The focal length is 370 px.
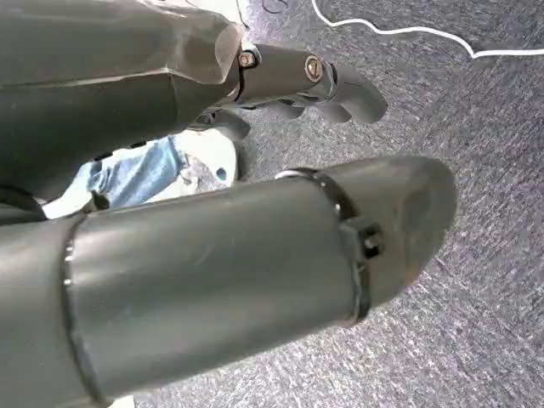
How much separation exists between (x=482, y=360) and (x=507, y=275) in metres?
0.142

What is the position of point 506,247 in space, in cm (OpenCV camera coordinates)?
(38.4, 7.2, 56.9)

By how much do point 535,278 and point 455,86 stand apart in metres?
0.391

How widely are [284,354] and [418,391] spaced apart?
34.0cm

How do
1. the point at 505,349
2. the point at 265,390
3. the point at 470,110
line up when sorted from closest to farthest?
the point at 505,349
the point at 470,110
the point at 265,390

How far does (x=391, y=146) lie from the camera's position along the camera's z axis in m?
0.779

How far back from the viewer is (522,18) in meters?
0.633

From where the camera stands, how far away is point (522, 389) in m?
0.507

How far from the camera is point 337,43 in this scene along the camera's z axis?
984 mm

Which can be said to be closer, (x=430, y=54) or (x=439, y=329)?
(x=439, y=329)

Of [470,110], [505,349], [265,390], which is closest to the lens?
[505,349]

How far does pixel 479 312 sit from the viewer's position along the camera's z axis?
574 mm

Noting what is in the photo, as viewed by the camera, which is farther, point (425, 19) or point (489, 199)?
point (425, 19)

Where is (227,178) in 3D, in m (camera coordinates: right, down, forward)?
(-0.133, -0.076, 1.117)

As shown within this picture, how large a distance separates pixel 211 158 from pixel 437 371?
0.837 metres

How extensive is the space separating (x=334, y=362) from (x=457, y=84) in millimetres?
622

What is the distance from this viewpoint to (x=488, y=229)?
1.955ft

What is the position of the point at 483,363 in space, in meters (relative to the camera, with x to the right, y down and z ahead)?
(0.336, 0.254, 0.552)

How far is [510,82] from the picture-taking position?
62.4 cm

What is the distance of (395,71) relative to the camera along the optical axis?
2.679 feet

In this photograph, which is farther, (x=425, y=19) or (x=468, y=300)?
(x=425, y=19)

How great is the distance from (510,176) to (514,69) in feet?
0.659

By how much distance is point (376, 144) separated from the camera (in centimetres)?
80.7
